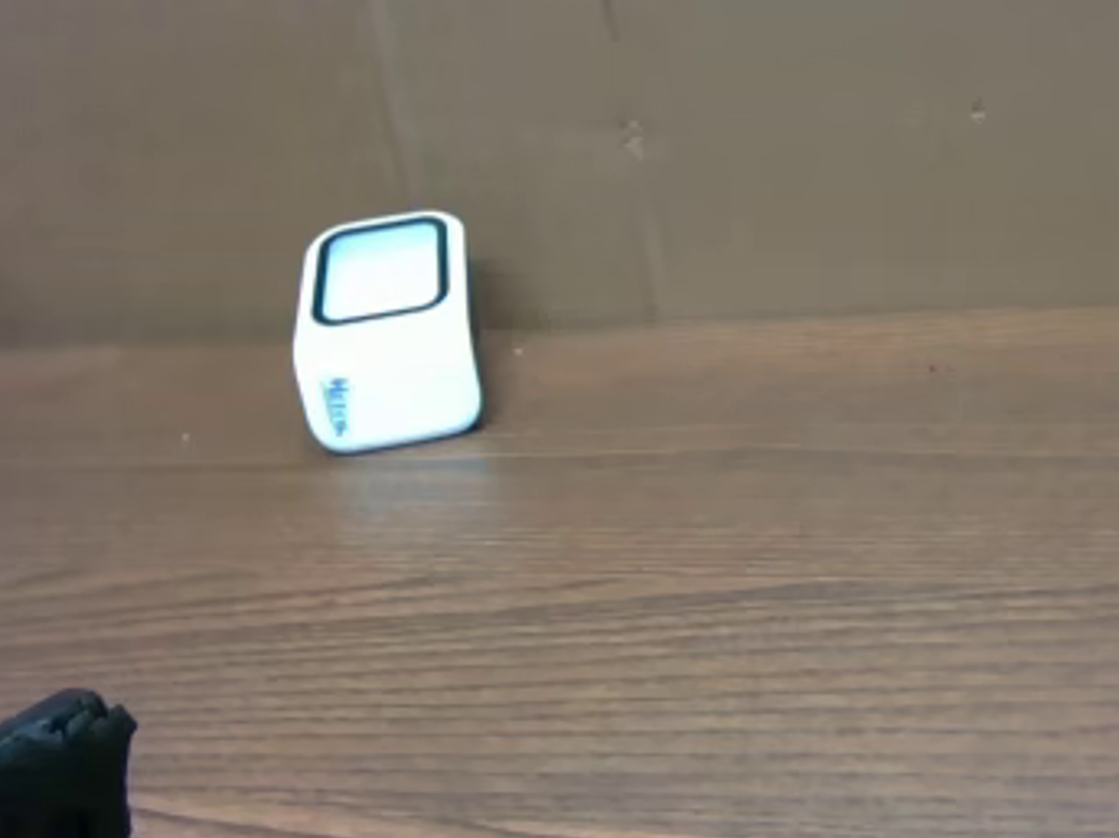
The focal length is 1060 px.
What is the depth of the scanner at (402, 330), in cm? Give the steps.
Real size ≈ 9.1 cm
Edge pixels: (293, 344), (471, 322)
Size in the image = √((471 − 293)² + (344 − 322)²) = 179 px
Distance from the camera = focal length × real size / size in the image = 1060 × 9.1 / 179 = 53.9 cm
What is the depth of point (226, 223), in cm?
69.9
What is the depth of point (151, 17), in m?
0.64
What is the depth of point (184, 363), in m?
0.70
